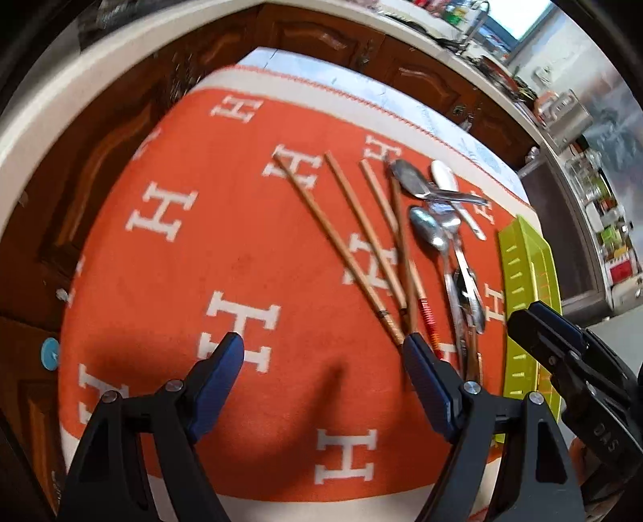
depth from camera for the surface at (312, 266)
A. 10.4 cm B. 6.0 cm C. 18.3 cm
C. 18.3 cm
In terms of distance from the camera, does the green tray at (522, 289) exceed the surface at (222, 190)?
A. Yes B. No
A. Yes
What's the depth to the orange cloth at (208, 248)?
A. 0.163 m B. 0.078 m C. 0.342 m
A. 0.163 m
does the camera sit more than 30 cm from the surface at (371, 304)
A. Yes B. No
B. No
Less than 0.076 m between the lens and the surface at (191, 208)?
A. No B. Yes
A. No
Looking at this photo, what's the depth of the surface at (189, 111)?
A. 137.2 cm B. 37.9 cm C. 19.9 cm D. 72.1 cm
C. 19.9 cm
